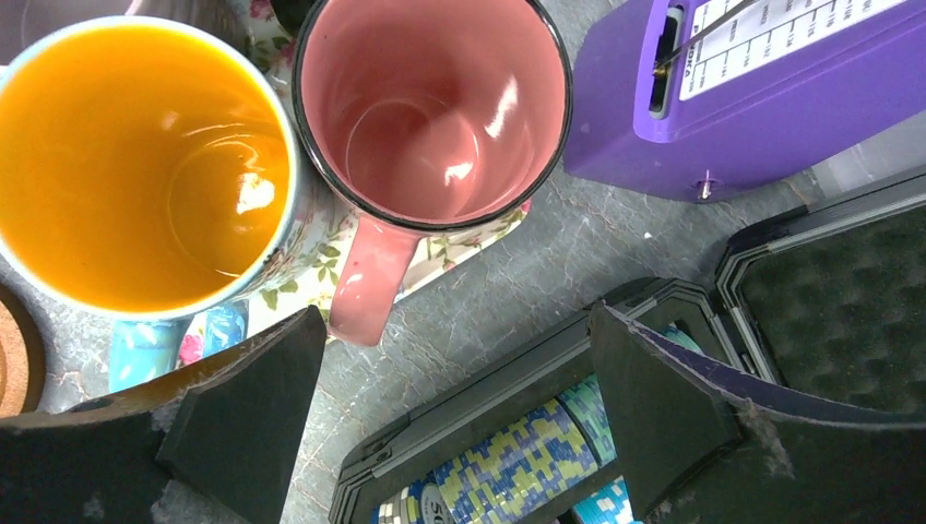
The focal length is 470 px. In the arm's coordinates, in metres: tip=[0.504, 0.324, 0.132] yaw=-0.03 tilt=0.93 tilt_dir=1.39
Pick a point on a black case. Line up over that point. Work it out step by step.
Black case: pixel (441, 428)
Spot straight below the gripper: (416, 298)
Gap right in the image ≈ 0.007 m
Gap up in the image ≈ -0.056 m
Image right, in the arm's axes = (cos(yaw), sin(yaw)) = (cos(-0.03), sin(-0.03)) = (1.000, -0.030)
Image up, in the arm's axes = (-sin(yaw), cos(yaw)) = (0.030, 1.000)
Move = gap right × image right + gap up × image up = 0.007 × (1.000, -0.030) + (-0.056) × (0.030, 1.000) = (0.005, -0.056) m
Goal = tip + move = (0.504, 0.324) + (0.005, -0.056) = (0.509, 0.268) m
Length of the move = √(0.005² + (-0.056)²) = 0.056 m
Lined up to begin with (within 0.02 m)? 0.056 ≥ 0.02, so no
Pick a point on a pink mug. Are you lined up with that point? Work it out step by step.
Pink mug: pixel (432, 169)
Spot straight below the gripper: (416, 298)
Gap right in the image ≈ 0.003 m
Gap up in the image ≈ 0.062 m
Image right, in the arm's axes = (cos(yaw), sin(yaw)) = (cos(-0.03), sin(-0.03)) = (1.000, -0.030)
Image up, in the arm's axes = (-sin(yaw), cos(yaw)) = (0.030, 1.000)
Move = gap right × image right + gap up × image up = 0.003 × (1.000, -0.030) + 0.062 × (0.030, 1.000) = (0.005, 0.062) m
Goal = tip + move = (0.504, 0.324) + (0.005, 0.062) = (0.509, 0.386) m
Length of the move = √(0.005² + 0.062²) = 0.062 m
Lined up (within 0.02 m)? 0.062 ≥ 0.02, so no
